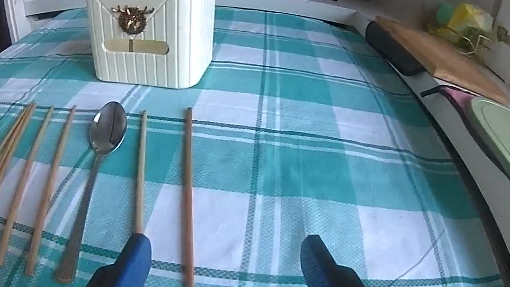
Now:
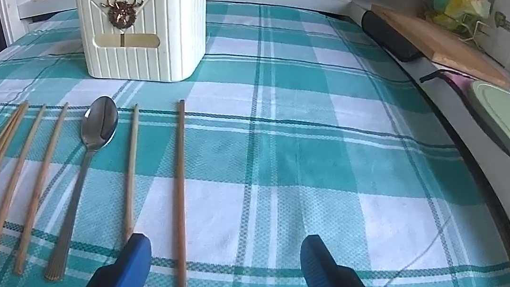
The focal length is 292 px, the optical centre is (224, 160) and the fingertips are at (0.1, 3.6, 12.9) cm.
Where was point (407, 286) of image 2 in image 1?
out of view
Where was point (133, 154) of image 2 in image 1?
[142, 160]
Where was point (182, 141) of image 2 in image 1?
[189, 149]
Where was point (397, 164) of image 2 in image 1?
[395, 177]
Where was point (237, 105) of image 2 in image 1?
[243, 114]
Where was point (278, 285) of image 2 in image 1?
out of view
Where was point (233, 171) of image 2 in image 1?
[238, 181]
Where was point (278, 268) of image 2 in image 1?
[280, 275]
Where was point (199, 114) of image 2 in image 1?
[205, 122]
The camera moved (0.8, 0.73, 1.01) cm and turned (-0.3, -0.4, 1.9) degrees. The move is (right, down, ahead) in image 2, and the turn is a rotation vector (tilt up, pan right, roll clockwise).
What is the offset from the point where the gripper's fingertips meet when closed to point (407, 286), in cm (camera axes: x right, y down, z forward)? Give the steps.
In image 1: out of view, so can't triangulate
Depth ≈ 16.7 cm
Right of the camera ≈ 13.4 cm
Down from the camera ≈ 9.2 cm
From the fingertips = (right, down, depth) − fingertips = (13.4, 9.2, 16.7) − (0.1, 3.6, 12.9) = (13.3, 5.6, 3.8) cm
Is that point where the fingertips would close? no
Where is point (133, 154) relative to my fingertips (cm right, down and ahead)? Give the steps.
In image 1: (142, 160)
Lens distortion: too large to triangulate
Depth ≈ 25.5 cm
Right of the camera ≈ -8.3 cm
Down from the camera ≈ -0.6 cm
From the fingertips = (right, down, depth) − fingertips = (-8.3, -0.6, 25.5) − (0.1, 3.6, 12.9) = (-8.4, -4.2, 12.6) cm
Is that point where the fingertips would close? no
